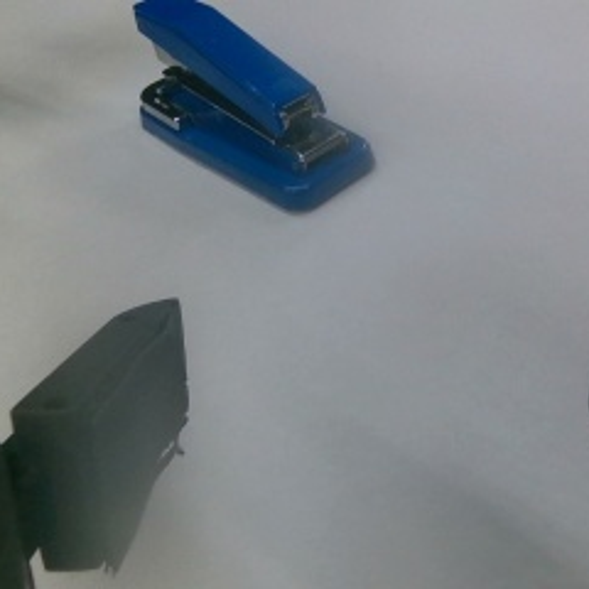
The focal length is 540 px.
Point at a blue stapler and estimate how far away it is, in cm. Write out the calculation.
Location: (231, 104)
Opposite edges: (202, 163), (274, 55)
Size in pixels = √((274 − 202)² + (163 − 55)²) = 130 px
True size ≈ 5.8 cm
Depth = focal length × true size ÷ size in pixels = 540 × 5.8 ÷ 130 = 24.1 cm
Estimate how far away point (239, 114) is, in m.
0.23
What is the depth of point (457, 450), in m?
0.14
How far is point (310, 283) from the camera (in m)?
0.19
